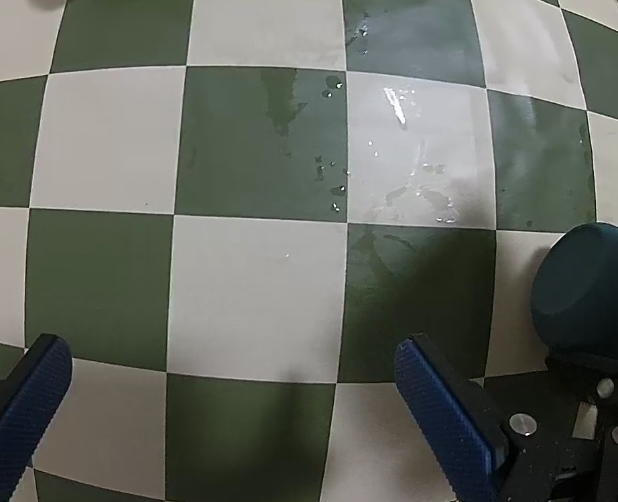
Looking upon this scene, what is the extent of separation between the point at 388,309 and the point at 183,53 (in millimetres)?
160

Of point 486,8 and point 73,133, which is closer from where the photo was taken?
point 73,133

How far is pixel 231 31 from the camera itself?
184 millimetres

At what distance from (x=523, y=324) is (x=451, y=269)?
56mm

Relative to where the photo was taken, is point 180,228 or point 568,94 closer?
point 180,228

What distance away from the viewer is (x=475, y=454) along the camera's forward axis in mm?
74

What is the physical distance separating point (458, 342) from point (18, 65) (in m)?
0.281

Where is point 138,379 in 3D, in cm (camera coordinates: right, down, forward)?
(-7.9, 6.3, 17.7)

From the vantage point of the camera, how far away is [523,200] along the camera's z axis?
197mm

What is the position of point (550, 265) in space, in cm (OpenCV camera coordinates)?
(12.2, 0.9, 18.0)

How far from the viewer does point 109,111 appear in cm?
17.7

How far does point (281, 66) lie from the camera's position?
0.186 metres

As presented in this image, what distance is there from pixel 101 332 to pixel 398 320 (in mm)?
141

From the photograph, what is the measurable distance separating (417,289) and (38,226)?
189 millimetres

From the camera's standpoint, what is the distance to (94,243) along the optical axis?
0.176m

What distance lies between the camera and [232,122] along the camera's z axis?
183 mm

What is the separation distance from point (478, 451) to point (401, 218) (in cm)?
13.0

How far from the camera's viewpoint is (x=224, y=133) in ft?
0.599

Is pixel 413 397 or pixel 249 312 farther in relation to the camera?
pixel 249 312

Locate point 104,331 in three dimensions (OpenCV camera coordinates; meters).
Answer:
(-0.095, 0.040, 0.175)

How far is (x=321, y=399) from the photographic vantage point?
18.5 cm
